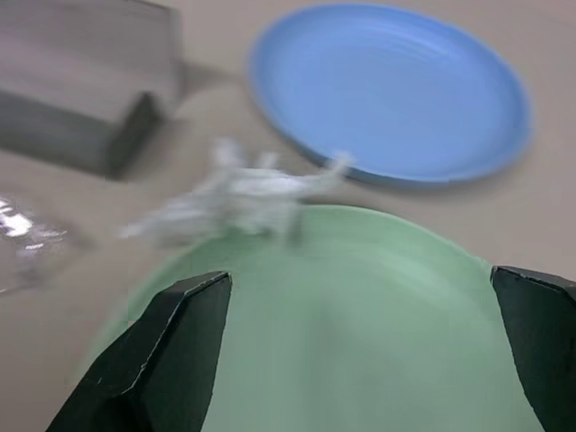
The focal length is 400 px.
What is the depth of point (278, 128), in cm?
23.4
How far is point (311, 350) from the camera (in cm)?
16.9
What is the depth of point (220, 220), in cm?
18.6
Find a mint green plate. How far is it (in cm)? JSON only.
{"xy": [366, 351], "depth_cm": 17.4}
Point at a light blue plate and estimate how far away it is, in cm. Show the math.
Position in the image: (388, 85)
Opposite edges: (250, 72), (529, 119)
Size in pixels = √((529 - 250)² + (119 - 72)²) = 283 px
Actual size ≈ 18.3 cm
Distance = focal length · actual size / size in pixels = 400 · 18.3 / 283 = 25.9 cm
